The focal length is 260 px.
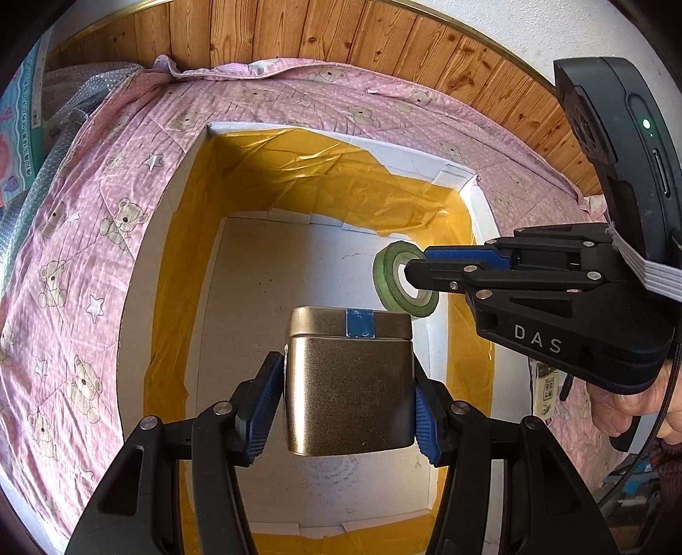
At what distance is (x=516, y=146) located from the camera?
455 millimetres

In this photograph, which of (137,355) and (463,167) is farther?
(463,167)

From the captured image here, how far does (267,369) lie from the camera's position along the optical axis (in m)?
0.098

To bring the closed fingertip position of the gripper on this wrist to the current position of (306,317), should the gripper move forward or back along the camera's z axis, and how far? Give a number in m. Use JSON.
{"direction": "back", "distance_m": 0.042}

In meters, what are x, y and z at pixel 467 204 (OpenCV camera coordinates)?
(0.109, -0.073, 0.198)

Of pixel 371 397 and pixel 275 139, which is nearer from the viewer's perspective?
pixel 371 397

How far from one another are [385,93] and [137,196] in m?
0.457

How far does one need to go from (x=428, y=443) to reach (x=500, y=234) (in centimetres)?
15.6

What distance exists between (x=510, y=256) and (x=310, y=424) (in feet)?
0.433

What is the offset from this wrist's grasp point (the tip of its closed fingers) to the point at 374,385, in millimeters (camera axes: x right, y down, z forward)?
(12, -2, -45)

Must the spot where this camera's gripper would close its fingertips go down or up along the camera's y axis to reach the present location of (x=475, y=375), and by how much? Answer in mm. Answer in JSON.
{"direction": "down", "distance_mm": 31}

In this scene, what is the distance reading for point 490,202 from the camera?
0.373 meters

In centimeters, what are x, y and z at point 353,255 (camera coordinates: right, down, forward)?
(1.2, -3.5, 27.0)

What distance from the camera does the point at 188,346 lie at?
0.180 m

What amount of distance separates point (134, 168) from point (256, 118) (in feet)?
0.604

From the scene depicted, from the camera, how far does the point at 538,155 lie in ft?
1.542

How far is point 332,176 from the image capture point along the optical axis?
20.7cm

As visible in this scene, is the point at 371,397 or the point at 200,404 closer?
the point at 371,397

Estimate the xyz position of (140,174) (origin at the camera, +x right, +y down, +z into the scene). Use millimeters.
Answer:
(-247, -141, 229)

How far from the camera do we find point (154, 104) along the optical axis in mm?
281

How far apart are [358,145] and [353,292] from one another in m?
0.137

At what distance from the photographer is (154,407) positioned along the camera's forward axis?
0.117m

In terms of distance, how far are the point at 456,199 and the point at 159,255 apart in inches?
9.36

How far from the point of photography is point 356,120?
0.356 meters

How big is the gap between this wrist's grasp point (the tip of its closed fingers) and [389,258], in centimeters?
6.2

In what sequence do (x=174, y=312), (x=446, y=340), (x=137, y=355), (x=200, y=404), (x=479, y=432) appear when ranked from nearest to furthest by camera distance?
1. (x=479, y=432)
2. (x=137, y=355)
3. (x=174, y=312)
4. (x=200, y=404)
5. (x=446, y=340)

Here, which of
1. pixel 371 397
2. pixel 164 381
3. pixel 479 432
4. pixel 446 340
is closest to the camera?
pixel 479 432
